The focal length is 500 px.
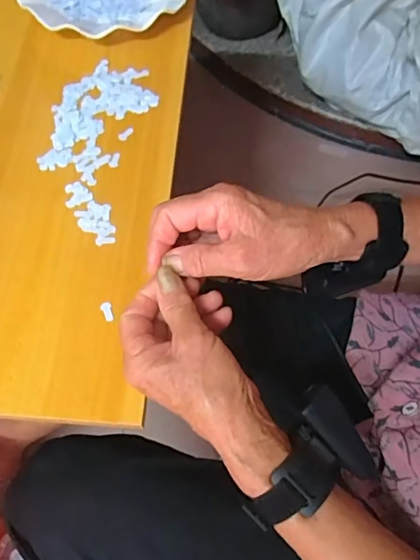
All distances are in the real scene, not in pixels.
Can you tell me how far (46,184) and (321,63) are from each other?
29.87 inches

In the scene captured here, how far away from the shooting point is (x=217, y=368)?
0.309 metres

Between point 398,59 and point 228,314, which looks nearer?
point 228,314

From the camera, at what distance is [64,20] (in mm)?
552

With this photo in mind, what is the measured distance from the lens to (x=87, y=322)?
0.394 metres

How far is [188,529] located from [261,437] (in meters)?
0.112

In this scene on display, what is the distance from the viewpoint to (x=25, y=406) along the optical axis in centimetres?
36.0

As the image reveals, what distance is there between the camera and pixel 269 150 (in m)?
1.695

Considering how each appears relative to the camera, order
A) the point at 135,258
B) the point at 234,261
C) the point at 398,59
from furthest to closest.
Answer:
the point at 398,59 → the point at 135,258 → the point at 234,261

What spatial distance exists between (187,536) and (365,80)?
2.967 feet

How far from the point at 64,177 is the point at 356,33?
736mm

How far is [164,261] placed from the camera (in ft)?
1.171

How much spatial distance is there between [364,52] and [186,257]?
80.5 centimetres

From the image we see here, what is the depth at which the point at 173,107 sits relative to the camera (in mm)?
502

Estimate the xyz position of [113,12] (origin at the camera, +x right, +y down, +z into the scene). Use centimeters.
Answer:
(-10.5, -28.4, 56.8)

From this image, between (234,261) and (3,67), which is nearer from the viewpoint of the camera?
(234,261)

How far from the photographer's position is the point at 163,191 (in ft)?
1.496

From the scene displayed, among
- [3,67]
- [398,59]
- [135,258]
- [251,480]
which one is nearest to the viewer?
[251,480]

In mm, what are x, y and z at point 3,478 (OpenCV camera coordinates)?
(-336, 325, 774)

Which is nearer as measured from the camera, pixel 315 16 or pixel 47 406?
pixel 47 406

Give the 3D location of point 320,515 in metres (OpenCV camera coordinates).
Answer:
(0.069, 0.147, 0.294)

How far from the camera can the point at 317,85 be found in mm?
1059

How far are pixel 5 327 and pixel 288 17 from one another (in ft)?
3.177
